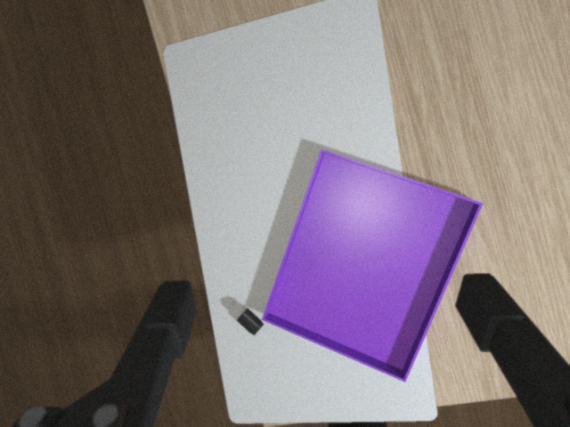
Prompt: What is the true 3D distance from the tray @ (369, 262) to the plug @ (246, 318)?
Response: about 5.5 inches

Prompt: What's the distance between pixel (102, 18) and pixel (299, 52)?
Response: about 51.1 inches

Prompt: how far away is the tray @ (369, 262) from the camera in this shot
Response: about 14.0 inches

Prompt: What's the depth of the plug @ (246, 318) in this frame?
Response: about 14.9 inches

